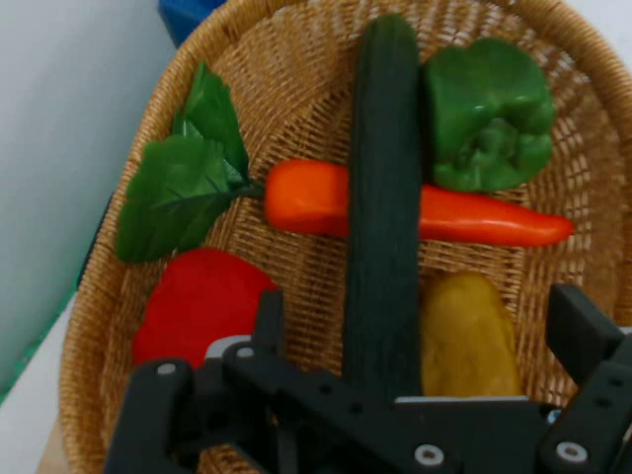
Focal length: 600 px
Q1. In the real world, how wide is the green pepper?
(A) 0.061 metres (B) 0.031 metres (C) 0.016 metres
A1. (A)

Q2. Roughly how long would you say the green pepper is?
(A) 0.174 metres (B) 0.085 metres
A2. (B)

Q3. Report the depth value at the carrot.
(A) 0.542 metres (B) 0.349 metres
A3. (B)

